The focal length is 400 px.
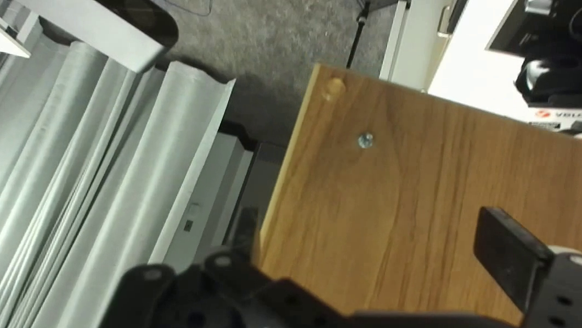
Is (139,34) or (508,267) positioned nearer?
(508,267)

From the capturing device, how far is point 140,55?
25.0 centimetres

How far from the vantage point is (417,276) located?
201 mm

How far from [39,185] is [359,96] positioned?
12.267 feet

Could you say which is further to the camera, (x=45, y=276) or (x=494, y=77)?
(x=45, y=276)

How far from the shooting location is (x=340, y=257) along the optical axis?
0.199 metres

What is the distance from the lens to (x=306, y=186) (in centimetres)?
20.2

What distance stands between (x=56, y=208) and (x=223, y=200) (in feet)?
4.489

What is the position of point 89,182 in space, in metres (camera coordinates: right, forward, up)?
(-1.629, 3.236, -0.152)

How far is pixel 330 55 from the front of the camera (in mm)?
2374

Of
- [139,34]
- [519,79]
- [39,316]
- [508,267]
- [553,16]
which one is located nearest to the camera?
[508,267]

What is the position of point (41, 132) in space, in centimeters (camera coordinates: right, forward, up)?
(-205.0, 329.5, 26.1)

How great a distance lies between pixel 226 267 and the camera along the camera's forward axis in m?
0.111

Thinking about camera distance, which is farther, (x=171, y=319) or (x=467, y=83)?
(x=467, y=83)

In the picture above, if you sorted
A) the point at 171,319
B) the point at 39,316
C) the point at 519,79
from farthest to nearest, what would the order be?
the point at 39,316 > the point at 519,79 > the point at 171,319

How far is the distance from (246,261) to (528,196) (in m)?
0.170

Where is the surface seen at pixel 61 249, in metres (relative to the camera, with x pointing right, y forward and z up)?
(-1.837, 3.186, -0.685)

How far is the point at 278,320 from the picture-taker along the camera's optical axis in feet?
0.278

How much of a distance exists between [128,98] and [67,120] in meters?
0.593

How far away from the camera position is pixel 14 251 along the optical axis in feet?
10.517

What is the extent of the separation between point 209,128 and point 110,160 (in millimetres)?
866

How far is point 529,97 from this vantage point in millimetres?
873

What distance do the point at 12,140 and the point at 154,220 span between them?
138.5 centimetres
